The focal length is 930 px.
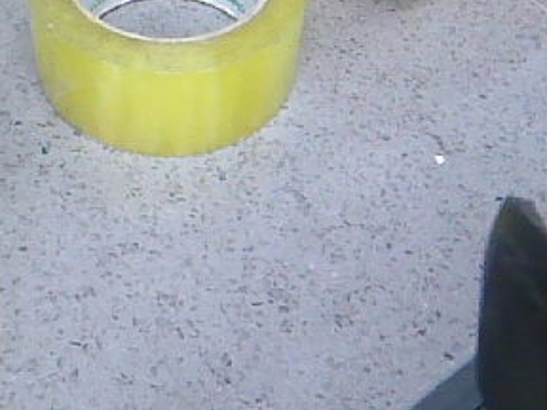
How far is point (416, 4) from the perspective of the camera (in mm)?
427

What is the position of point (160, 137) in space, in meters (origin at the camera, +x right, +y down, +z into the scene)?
(-0.043, -0.026, 0.355)

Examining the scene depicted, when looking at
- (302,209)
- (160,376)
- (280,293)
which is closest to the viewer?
(160,376)

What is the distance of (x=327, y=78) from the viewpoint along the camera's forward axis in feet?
1.298

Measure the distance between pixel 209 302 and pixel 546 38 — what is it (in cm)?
20.5

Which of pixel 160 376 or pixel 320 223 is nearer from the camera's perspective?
pixel 160 376

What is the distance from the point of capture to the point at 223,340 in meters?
0.319

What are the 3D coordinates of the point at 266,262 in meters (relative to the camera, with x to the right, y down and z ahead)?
(-0.002, 0.021, 0.338)

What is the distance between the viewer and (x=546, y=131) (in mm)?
387

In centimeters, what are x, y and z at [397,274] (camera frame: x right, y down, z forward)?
(4.5, 2.5, 34.0)

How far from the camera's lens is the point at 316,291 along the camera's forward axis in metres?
0.333

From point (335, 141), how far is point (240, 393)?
115mm

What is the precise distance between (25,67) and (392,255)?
0.558 feet

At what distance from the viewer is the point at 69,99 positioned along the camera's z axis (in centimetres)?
35.6

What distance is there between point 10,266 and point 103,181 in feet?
0.157

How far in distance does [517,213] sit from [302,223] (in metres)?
0.237

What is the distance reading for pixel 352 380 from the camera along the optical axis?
31.4cm

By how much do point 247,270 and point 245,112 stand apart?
64 mm

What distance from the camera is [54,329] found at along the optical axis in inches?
12.44

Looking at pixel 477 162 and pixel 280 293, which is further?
pixel 477 162

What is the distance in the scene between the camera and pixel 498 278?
113mm

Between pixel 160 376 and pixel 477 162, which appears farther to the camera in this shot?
pixel 477 162

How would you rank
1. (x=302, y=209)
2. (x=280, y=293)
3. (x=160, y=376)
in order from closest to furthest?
(x=160, y=376), (x=280, y=293), (x=302, y=209)
